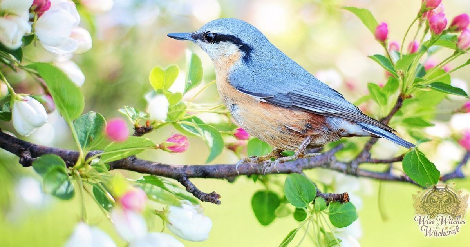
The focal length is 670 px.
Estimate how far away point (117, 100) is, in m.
0.460
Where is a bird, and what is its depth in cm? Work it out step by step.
Position in the image: (278, 93)
Edges: (169, 33), (413, 146)
Span in the image = √((413 - 169)² + (146 - 33)²) = 269 px
Real span ≈ 13.5 cm
Depth = focal length × real span / span in the image = 670 × 13.5 / 269 = 33.6 cm
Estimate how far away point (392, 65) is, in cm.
30.6
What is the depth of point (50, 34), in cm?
27.2
